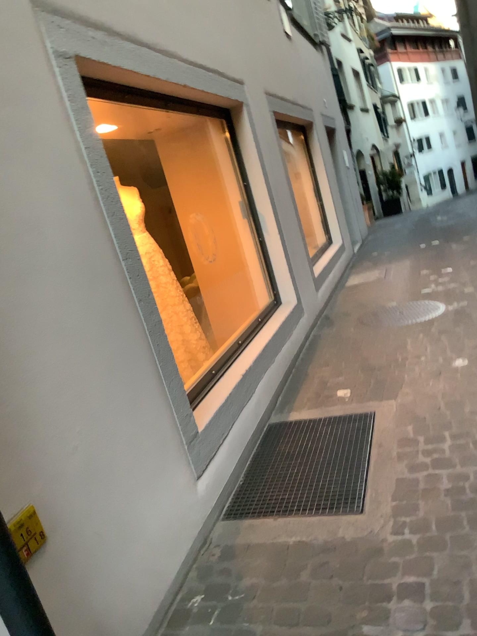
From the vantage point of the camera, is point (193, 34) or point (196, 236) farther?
point (196, 236)

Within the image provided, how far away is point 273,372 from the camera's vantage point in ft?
11.6

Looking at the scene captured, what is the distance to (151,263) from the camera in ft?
13.9

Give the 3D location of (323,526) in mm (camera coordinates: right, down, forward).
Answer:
(344, 866, 2131)

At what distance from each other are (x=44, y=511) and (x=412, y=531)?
4.25 ft

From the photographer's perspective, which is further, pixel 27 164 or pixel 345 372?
pixel 345 372

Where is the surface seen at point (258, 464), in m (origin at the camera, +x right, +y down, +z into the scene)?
(0.11, 0.80, 2.77)

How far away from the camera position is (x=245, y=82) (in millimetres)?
4520

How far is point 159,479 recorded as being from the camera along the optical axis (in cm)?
202

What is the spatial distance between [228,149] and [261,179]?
361mm

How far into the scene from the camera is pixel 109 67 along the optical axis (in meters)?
2.42

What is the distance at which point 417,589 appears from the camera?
169 cm

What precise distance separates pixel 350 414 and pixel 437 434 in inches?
22.5

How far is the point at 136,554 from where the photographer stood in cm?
180

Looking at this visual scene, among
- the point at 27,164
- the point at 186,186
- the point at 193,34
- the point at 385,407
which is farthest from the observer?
the point at 186,186

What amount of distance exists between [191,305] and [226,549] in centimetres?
237

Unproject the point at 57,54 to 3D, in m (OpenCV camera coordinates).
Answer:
(-0.68, -0.97, 2.02)

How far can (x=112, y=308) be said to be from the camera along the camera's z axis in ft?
6.61

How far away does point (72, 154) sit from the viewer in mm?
1973

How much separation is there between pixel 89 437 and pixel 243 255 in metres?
2.99

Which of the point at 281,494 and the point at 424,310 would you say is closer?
the point at 281,494

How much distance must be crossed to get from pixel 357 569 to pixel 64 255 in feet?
4.87

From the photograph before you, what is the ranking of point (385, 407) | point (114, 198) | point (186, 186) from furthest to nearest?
point (186, 186) > point (385, 407) > point (114, 198)
